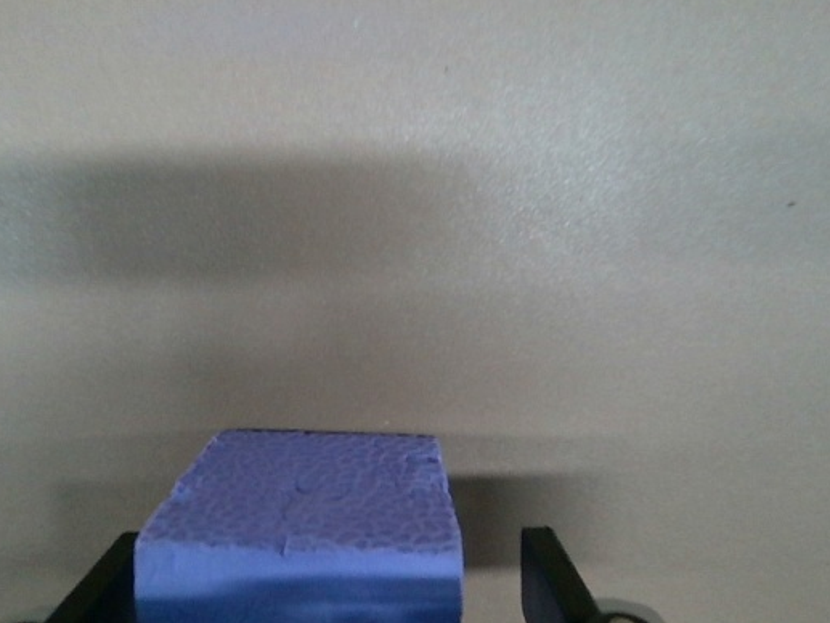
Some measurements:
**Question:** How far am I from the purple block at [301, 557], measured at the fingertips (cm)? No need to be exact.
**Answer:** 6 cm

